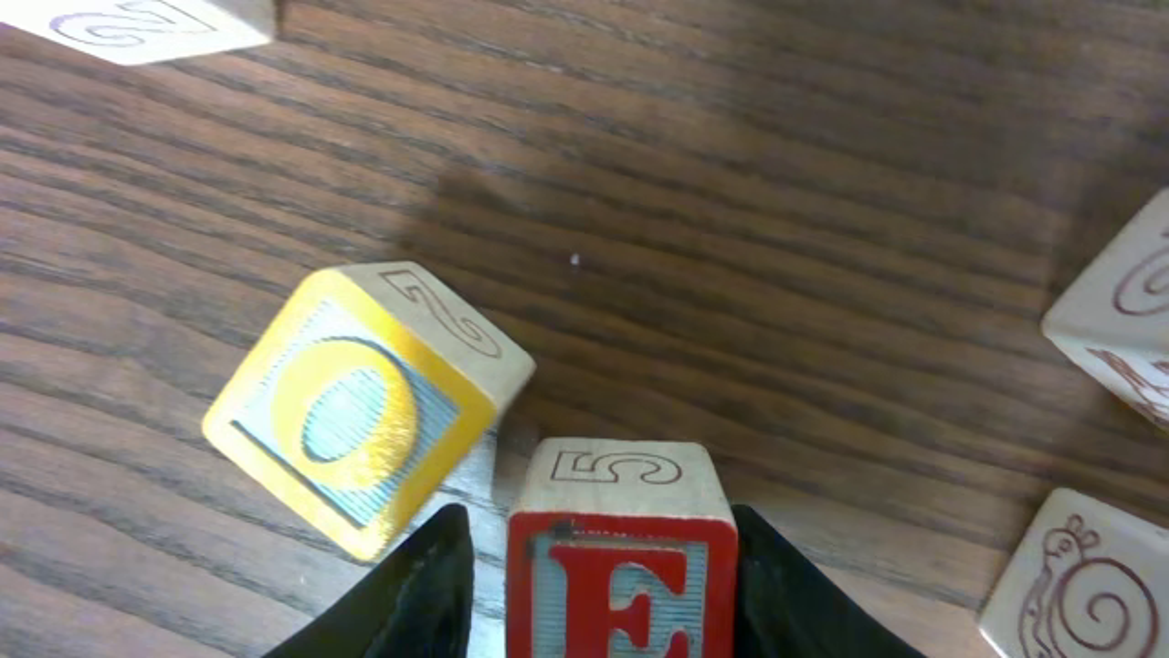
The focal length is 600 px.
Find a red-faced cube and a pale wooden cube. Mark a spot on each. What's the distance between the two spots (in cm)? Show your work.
Red-faced cube: pixel (623, 536), depth ≈ 7.5 cm
Pale wooden cube: pixel (139, 30), depth ≈ 9.1 cm
Gap across the image ≈ 10.4 cm
Depth gap = 9.1 − 7.5 = 1.6 cm
Total distance = √(gap across the image² + depth gap²) = √(10.4² + 1.6²) = 10.5 cm
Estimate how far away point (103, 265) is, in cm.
10.8
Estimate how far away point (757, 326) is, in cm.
10.1
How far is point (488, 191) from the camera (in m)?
0.101
